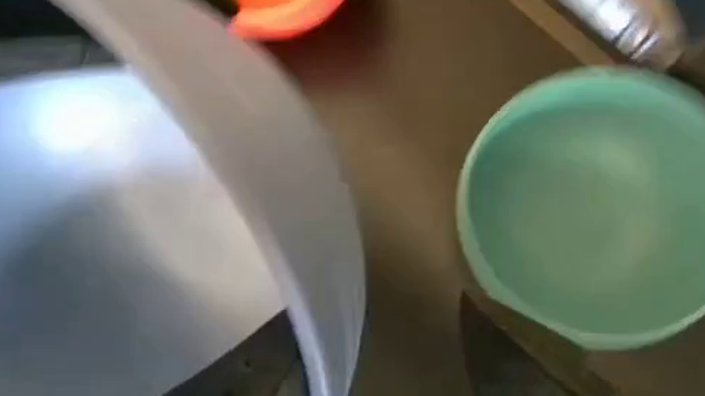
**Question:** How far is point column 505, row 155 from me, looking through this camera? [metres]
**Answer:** Around 0.310 m.

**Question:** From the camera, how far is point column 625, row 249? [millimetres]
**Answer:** It's roughly 295 mm from the lens.

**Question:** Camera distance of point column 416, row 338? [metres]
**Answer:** 0.329 m.

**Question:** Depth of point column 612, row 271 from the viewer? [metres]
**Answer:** It's roughly 0.295 m from the lens.

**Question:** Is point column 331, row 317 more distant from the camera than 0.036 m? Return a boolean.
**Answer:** True

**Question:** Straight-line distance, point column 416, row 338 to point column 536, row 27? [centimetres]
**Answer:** Approximately 24.2 cm.

